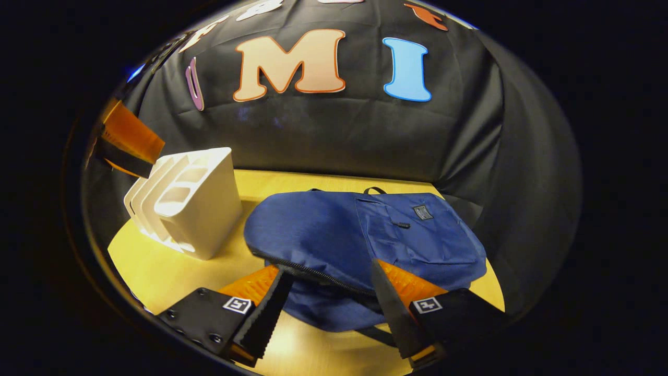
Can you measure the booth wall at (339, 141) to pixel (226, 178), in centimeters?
The estimated distance from pixel (226, 178) to the booth wall at (339, 141) is 38.8 cm.
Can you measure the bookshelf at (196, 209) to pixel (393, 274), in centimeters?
The estimated distance from pixel (393, 274) to the bookshelf at (196, 209) is 29.5 cm.
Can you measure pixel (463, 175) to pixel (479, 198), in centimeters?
The estimated distance from pixel (479, 198) to pixel (463, 175) is 25.1 cm.
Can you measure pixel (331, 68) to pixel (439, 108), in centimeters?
The estimated distance from pixel (439, 108) to pixel (331, 68) is 41.2 cm.
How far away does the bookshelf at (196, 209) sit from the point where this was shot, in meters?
Relative to the camera, the bookshelf at (196, 209) sits at a depth of 0.207 m.
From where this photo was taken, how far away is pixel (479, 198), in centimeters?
Along the camera's viewing axis, pixel (479, 198) is 68.3 cm out.
